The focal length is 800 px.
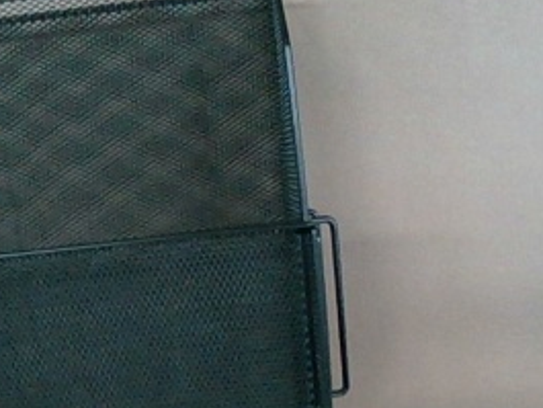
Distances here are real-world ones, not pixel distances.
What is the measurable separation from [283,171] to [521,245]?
0.162m

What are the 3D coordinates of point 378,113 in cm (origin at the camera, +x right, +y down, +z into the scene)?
(6.6, -5.5, 52.0)

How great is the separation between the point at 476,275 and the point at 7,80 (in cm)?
32.7

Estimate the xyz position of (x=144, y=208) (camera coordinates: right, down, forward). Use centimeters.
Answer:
(-8.3, 0.3, 51.3)

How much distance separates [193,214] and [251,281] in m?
0.058

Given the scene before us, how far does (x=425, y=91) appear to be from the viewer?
20.50 inches

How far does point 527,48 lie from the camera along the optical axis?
523mm

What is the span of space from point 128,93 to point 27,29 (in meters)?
0.074

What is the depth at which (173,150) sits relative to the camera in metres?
0.512

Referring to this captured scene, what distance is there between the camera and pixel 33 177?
1.663 feet

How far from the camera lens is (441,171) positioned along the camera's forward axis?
524mm

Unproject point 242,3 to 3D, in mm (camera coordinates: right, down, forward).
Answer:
(-19, -123, 511)

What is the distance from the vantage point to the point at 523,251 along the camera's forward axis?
530 millimetres

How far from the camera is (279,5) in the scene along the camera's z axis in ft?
1.408

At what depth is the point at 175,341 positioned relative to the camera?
51.3 centimetres

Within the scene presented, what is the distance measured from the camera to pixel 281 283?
51.8 cm

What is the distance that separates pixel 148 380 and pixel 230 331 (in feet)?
0.209

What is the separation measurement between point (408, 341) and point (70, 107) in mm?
267
